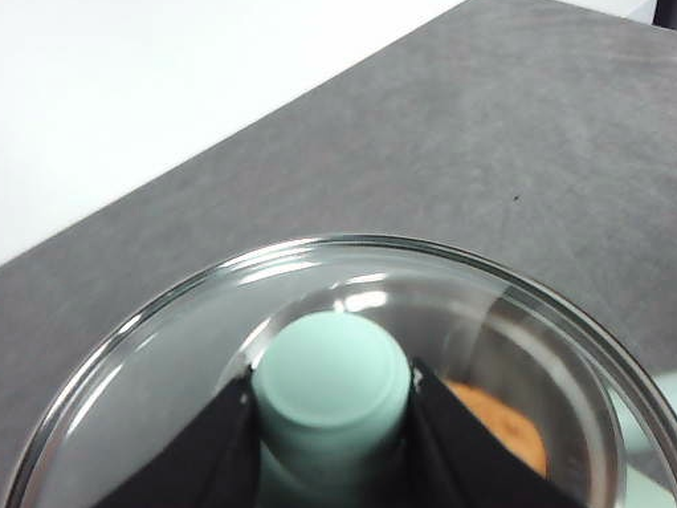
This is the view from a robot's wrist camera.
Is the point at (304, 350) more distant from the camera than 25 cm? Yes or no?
no
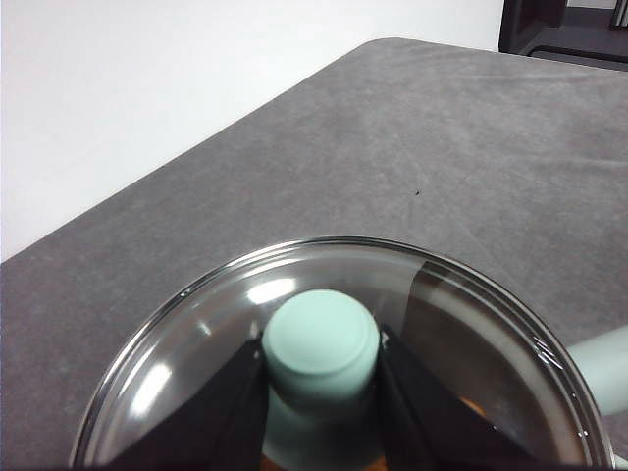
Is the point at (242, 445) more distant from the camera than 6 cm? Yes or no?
yes
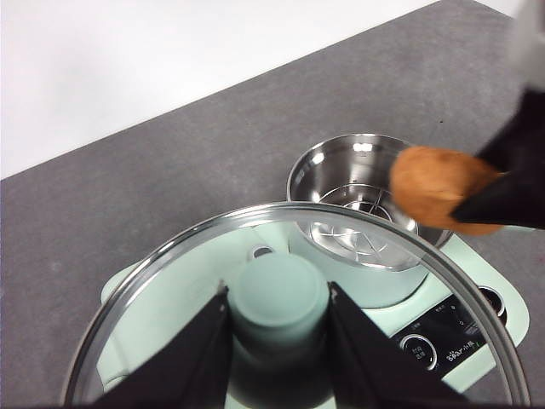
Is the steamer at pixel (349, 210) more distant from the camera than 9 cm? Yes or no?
yes
